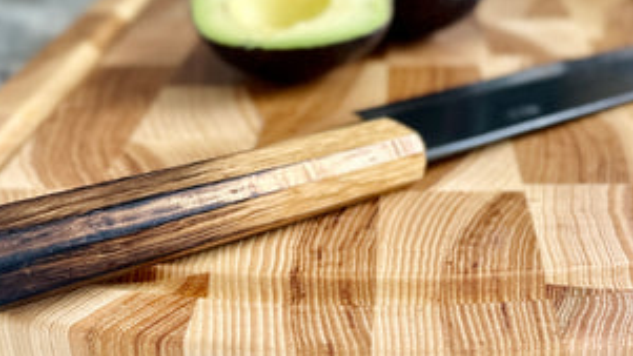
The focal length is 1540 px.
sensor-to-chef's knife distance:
57.5 cm
